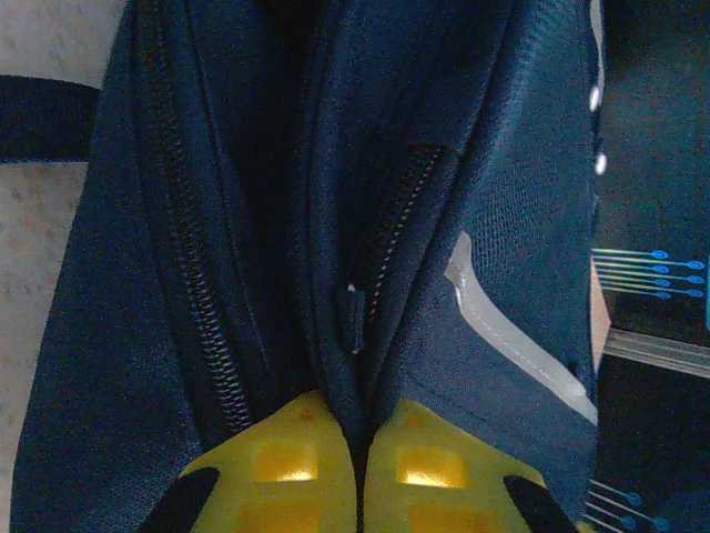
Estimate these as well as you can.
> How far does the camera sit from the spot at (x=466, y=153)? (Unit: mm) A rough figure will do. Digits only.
79
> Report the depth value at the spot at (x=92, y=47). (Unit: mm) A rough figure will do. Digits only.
146
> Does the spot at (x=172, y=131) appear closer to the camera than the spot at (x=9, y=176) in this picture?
yep
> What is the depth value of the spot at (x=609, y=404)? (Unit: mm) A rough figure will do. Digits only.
776
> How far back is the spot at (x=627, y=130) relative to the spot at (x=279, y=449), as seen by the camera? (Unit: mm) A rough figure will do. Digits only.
368
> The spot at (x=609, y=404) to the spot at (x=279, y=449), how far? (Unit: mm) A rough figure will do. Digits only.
878
